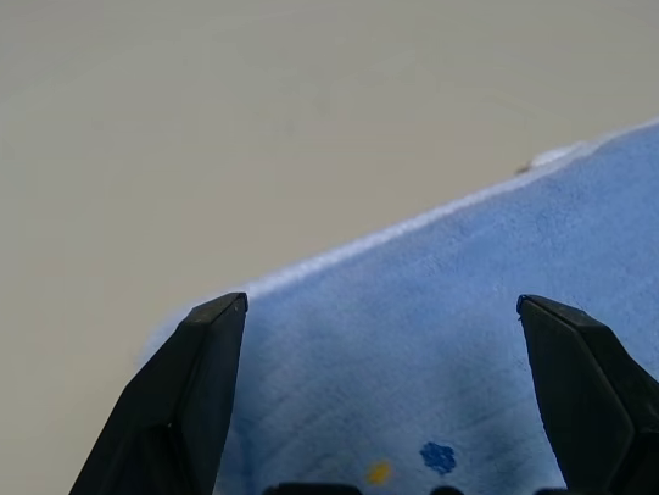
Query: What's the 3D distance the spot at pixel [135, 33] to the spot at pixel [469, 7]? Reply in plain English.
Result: 22.3 cm or so.
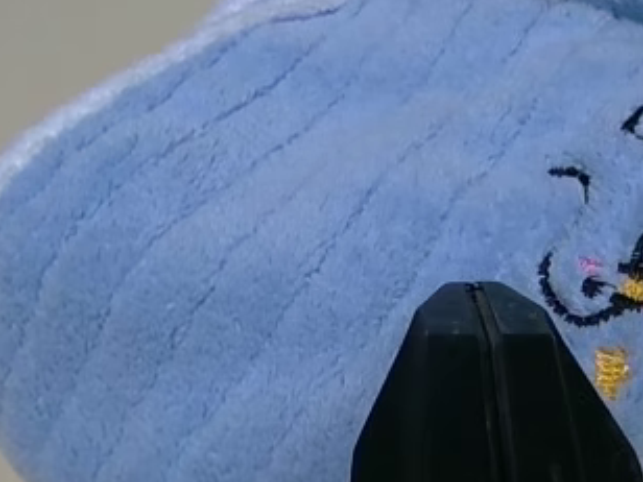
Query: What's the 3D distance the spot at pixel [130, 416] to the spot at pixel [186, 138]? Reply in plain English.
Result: 4.9 cm or so.
